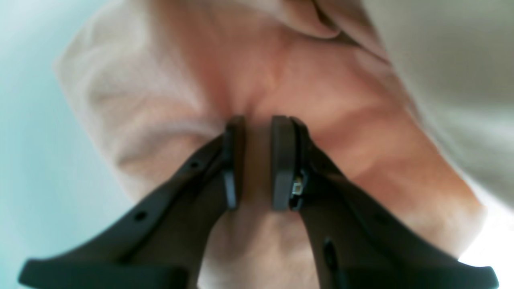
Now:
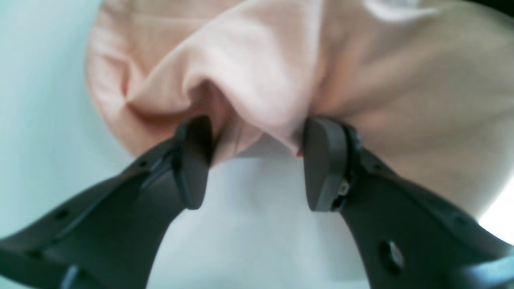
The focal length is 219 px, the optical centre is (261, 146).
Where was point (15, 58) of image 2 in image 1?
out of view
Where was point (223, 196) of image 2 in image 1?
hidden
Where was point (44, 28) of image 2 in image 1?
out of view
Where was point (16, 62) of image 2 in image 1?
out of view
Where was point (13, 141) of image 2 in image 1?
out of view
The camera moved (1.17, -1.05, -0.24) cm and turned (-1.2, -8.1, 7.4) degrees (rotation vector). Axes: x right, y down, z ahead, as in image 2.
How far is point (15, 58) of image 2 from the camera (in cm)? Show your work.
Match in image 1: out of view, so can't triangulate
Depth ~ 12.6 cm
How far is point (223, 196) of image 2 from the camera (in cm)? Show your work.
Match in image 1: hidden, so can't triangulate
Depth ~ 12.3 cm
